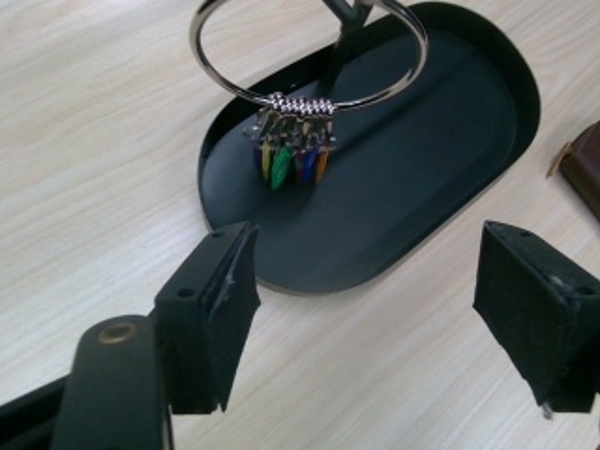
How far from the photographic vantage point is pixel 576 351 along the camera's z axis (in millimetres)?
67

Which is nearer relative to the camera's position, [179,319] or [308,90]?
[179,319]

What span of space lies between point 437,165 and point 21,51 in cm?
30.8

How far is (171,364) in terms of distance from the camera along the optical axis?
73 mm

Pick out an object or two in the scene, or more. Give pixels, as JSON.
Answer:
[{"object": "ring", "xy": [308, 49]}]

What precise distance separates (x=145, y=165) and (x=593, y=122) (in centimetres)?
39.6

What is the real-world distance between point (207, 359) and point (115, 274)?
21.1 cm

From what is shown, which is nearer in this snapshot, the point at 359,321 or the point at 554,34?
the point at 359,321

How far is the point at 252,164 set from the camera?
0.292 meters

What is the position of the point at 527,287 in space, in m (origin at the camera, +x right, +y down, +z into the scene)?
(0.045, 0.013, 0.078)

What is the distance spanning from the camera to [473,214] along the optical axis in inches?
12.43

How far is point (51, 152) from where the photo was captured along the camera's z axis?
27.3cm

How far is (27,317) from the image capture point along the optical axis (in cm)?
24.6

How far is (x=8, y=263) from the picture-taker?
0.252 m

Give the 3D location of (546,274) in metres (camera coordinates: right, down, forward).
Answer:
(0.046, 0.009, 0.073)

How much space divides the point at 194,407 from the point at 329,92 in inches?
11.10

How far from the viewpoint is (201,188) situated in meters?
0.270

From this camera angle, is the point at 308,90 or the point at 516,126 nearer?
the point at 308,90
